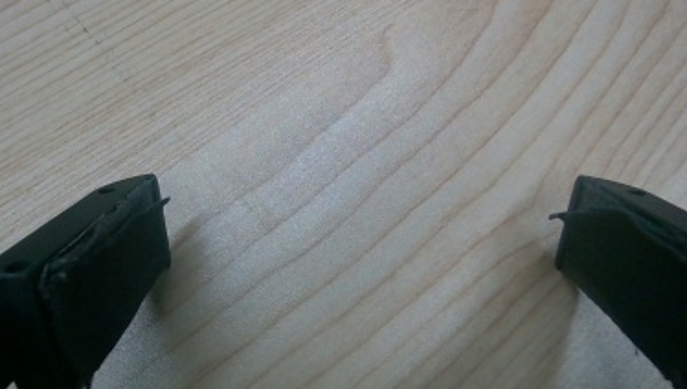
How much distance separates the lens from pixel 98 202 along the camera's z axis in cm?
6.9

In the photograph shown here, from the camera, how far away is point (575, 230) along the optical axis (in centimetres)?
8.3

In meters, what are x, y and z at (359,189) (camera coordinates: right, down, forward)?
(0.004, -0.001, 0.103)

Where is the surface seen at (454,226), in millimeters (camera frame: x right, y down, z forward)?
(28, 8, 100)

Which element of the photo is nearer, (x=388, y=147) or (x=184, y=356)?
(x=184, y=356)

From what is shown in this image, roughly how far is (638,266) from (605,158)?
51 millimetres

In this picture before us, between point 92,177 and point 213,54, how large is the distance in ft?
0.159

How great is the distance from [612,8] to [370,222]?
0.109 meters

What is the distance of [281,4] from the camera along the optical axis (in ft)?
0.413

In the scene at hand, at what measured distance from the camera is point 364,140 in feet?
0.356

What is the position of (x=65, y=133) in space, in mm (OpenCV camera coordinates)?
(-76, -17, 106)

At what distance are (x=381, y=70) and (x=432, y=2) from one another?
0.106 feet

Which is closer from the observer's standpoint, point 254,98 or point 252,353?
point 252,353

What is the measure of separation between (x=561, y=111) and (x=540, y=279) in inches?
1.97

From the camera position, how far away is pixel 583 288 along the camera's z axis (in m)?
0.082

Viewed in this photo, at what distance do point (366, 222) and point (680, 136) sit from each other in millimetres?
92

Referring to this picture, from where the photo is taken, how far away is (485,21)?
0.126 meters

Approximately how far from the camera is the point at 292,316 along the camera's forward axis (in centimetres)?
9.1

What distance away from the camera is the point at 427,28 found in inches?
4.89

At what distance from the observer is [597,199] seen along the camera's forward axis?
0.255ft
